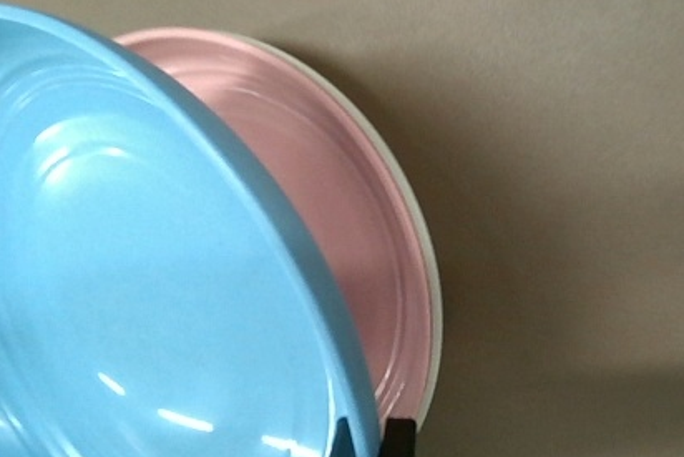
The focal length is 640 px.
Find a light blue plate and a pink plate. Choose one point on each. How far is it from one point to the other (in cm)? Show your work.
Light blue plate: pixel (105, 291), depth ≈ 20.9 cm
Pink plate: pixel (361, 223), depth ≈ 22.6 cm
Gap in the image plane ≈ 8.5 cm
Depth gap = 22.6 − 20.9 = 1.7 cm
Total distance = √(gap in the image plane² + depth gap²) = √(8.5² + 1.7²) = 8.7 cm
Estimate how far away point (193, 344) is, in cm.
19.6
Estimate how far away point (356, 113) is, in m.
0.213
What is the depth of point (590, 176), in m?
0.215
